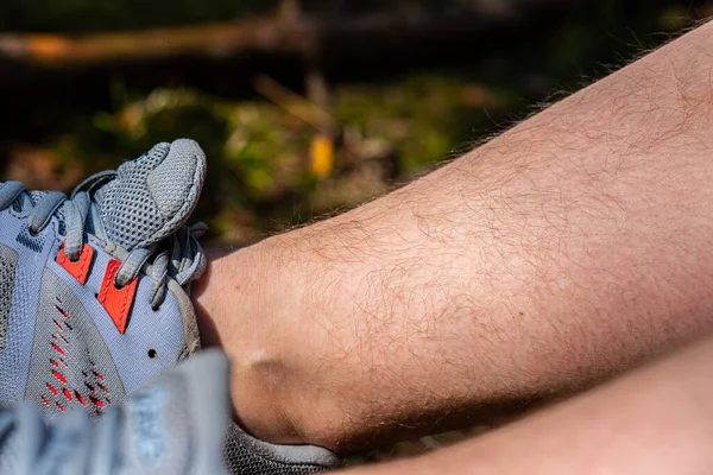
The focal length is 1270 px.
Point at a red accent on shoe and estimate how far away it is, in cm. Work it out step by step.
Location: (117, 296)
Endpoints: (112, 260), (121, 334)
Size in the image = sqrt((121 - 112)^2 + (334 - 260)^2) = 75 px
True size: about 3.2 cm
Depth = focal length * true size / size in the image = 1270 * 3.2 / 75 = 54.2 cm
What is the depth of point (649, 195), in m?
0.509
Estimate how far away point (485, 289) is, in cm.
51.5
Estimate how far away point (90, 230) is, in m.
0.560
